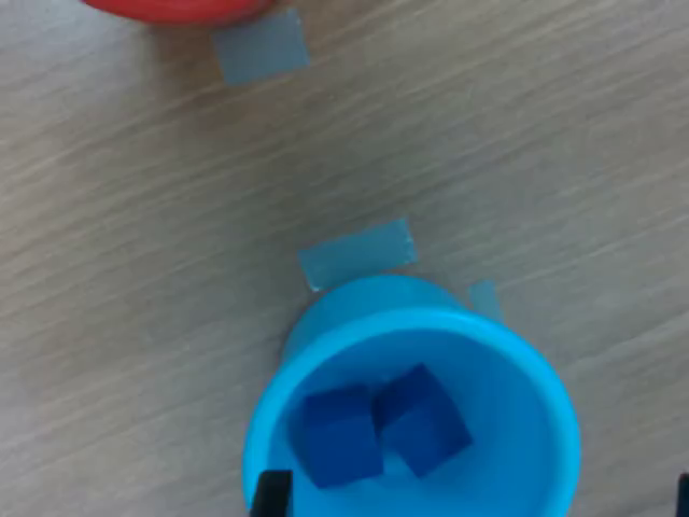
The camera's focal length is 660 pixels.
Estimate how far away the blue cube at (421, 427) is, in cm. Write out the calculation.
Actual size ≈ 3.6 cm
Edges: (390, 382), (445, 460)
Size in the image = √((445 − 390)² + (460 − 382)²) = 95 px
Depth = focal length × actual size / size in the image = 660 × 3.6 / 95 = 25.0 cm
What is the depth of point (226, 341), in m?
0.261
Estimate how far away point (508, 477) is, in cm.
22.2
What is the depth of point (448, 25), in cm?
23.8
